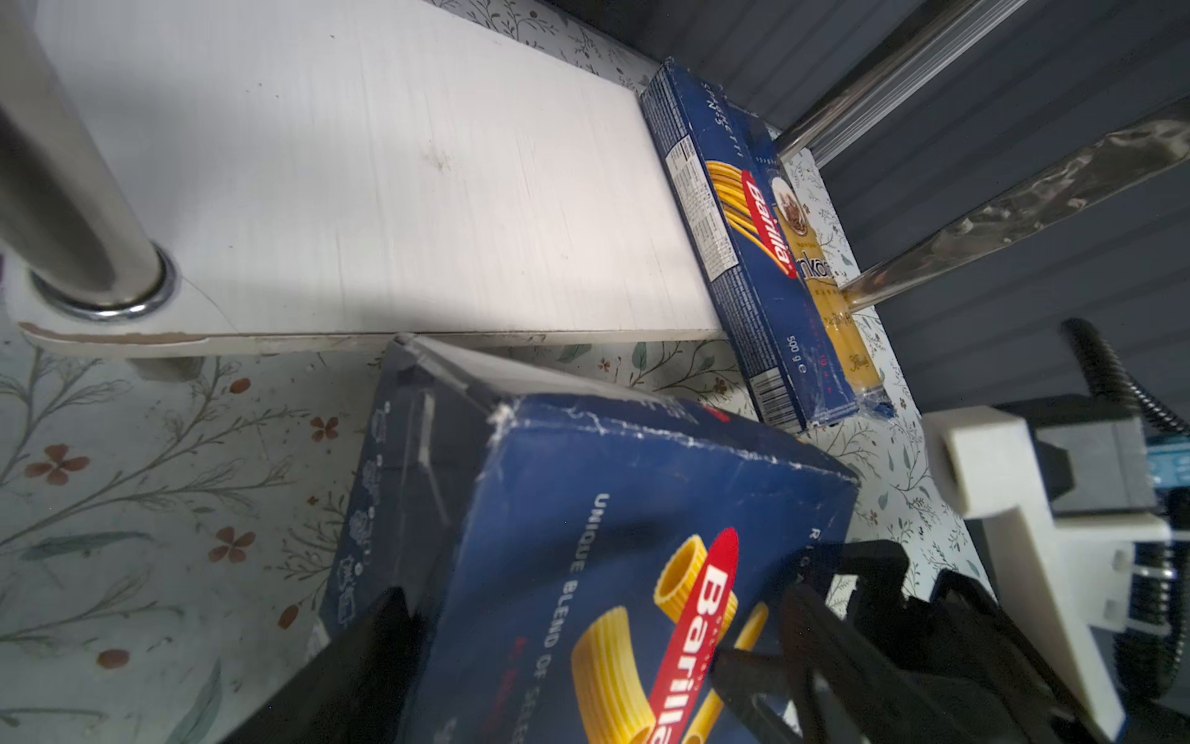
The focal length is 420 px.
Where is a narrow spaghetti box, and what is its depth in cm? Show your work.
Location: (742, 258)
Edges: (669, 60), (814, 425)
Size in pixels = sqrt((814 - 669)**2 + (425 - 60)**2) = 393 px
Real size ~ 26.5 cm
Distance from the camera = focal length * real size / size in pixels = 420 * 26.5 / 393 = 28.3 cm
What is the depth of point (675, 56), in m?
0.556
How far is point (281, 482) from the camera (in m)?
0.187
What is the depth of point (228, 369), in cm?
19.0
